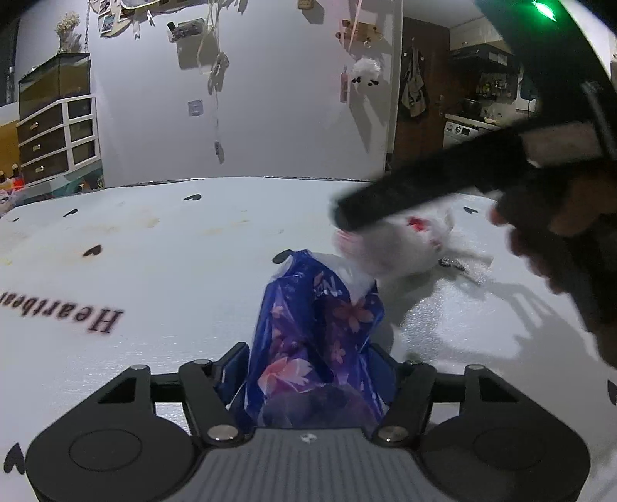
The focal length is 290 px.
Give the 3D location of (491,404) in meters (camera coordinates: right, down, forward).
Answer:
(0.052, 0.034, 0.064)

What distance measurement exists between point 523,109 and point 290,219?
2.72 m

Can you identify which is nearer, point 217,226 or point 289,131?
point 217,226

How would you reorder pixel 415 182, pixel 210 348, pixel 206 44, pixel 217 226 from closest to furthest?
pixel 415 182, pixel 210 348, pixel 217 226, pixel 206 44

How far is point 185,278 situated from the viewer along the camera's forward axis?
0.23m

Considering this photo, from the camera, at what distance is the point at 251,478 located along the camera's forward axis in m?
0.04

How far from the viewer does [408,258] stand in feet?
0.64

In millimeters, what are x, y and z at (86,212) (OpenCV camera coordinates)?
(-380, -120, 373)

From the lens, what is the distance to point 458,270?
252 mm

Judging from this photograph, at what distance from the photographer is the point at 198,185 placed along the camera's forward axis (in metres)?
0.44

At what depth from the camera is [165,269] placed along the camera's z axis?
24.3 cm

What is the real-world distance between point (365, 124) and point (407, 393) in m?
0.97

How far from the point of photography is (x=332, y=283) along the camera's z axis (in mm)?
144

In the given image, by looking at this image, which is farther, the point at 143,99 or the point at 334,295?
the point at 143,99

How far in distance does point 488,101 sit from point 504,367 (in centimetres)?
325.0

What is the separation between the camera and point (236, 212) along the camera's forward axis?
13.64 inches

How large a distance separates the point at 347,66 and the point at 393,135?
0.30m

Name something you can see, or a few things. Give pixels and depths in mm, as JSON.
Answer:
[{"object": "blue floral bag", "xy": [316, 340], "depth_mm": 125}, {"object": "white table", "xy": [162, 278], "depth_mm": 232}]
